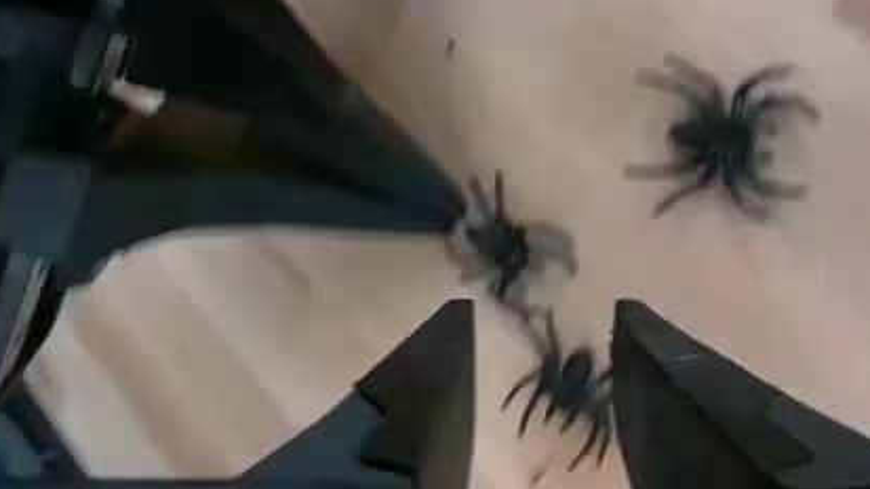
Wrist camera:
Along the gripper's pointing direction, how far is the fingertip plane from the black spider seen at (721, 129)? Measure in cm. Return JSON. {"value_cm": 2.8}
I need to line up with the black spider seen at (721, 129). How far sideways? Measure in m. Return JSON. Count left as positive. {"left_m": -0.031}
